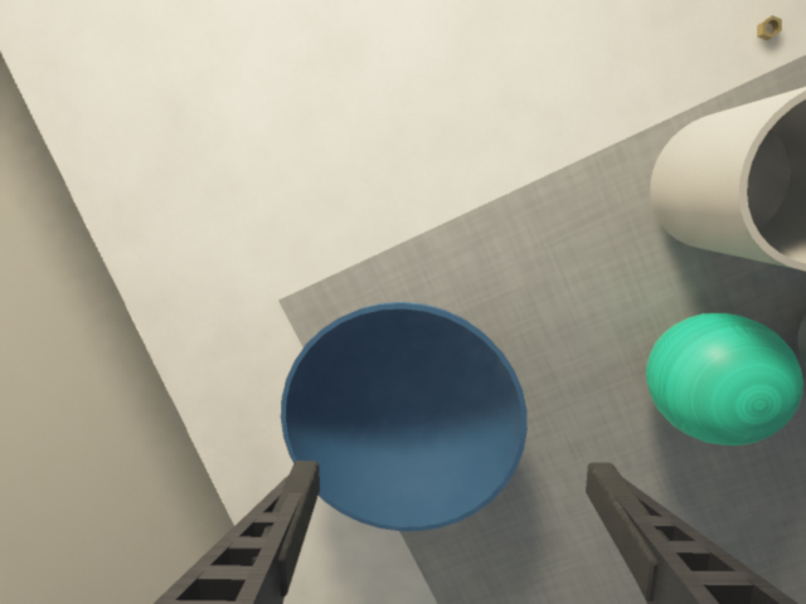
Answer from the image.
Does the extended centerline of the gripper come within 5 cm of the bowl at (404, 415)?
[A] No [B] Yes
-> A
In the picture from the camera on the wrist, what's the up/down difference between the mug at (718, 180) and the gripper's direction line?
[A] down 7.9 cm [B] up 7.9 cm
-> B
Camera view: the nut at (775, 28) left or right of the gripper?
[A] right [B] left
-> A
Which way to point (72, 555) from the tool tip, left or right?
[A] right [B] left
-> B
